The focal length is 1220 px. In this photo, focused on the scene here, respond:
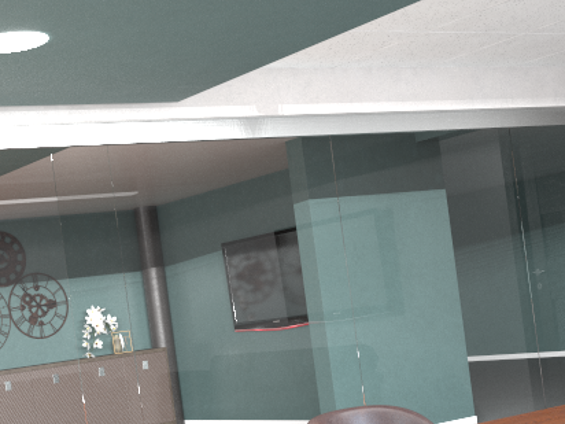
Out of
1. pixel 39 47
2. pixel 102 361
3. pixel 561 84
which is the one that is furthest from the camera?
pixel 561 84

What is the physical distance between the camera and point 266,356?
5714mm

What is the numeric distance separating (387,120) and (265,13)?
92.6 inches

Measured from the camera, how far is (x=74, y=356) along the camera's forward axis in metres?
5.10

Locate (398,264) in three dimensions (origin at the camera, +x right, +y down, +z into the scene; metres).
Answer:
(0.58, 0.27, 6.29)

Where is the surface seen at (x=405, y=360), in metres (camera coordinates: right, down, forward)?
(0.62, 0.75, 6.23)

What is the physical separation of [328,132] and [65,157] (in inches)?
57.6

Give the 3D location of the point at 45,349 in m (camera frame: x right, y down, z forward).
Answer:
(-0.99, 0.57, 5.02)

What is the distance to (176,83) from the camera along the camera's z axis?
5.02 m

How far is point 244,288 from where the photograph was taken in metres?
5.69

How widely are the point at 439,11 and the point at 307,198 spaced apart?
46.9 inches

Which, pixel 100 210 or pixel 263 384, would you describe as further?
pixel 263 384

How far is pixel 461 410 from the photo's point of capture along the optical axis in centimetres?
642

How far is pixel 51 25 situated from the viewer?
3.79 meters

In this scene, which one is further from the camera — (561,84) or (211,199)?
(561,84)

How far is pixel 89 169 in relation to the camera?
208 inches

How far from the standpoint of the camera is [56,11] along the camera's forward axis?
12.0 ft

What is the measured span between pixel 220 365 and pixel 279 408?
39cm

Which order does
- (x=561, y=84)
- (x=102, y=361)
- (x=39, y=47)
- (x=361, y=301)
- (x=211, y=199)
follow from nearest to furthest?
(x=39, y=47) < (x=102, y=361) < (x=211, y=199) < (x=361, y=301) < (x=561, y=84)

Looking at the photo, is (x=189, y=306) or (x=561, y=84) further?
(x=561, y=84)

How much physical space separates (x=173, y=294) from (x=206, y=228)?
0.36m

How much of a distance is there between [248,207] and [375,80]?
0.99 metres

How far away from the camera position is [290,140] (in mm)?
5978
